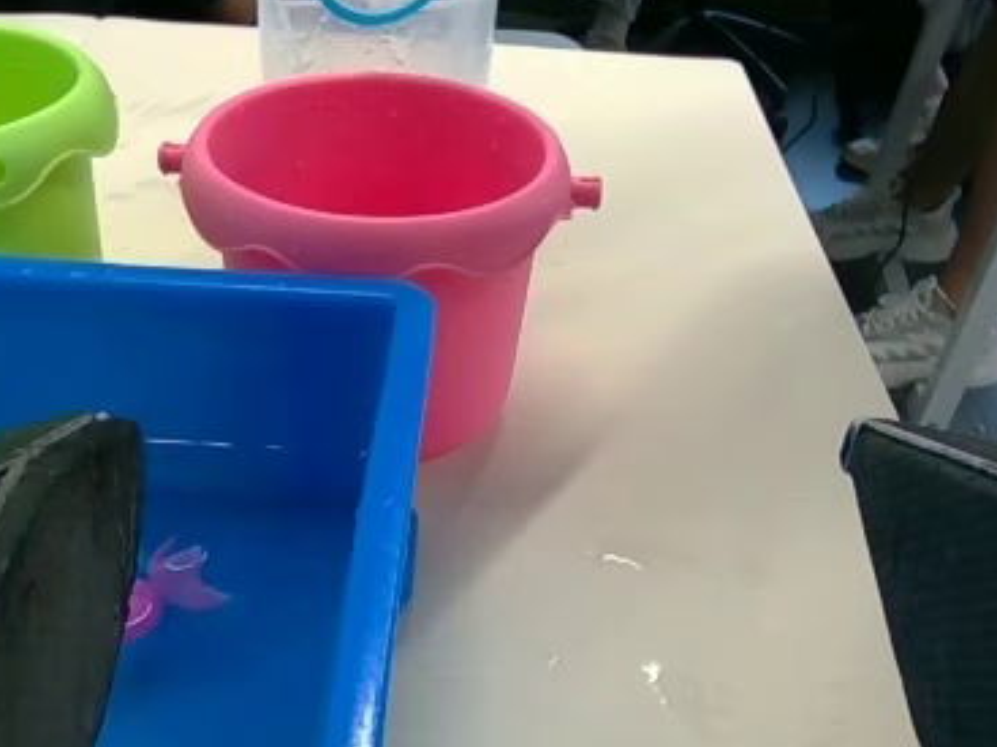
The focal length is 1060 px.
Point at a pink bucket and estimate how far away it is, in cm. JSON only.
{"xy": [365, 175], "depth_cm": 35.3}
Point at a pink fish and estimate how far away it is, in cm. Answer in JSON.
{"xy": [172, 588], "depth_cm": 27.2}
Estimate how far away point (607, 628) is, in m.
0.289
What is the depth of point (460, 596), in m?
0.294
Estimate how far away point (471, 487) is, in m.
0.331
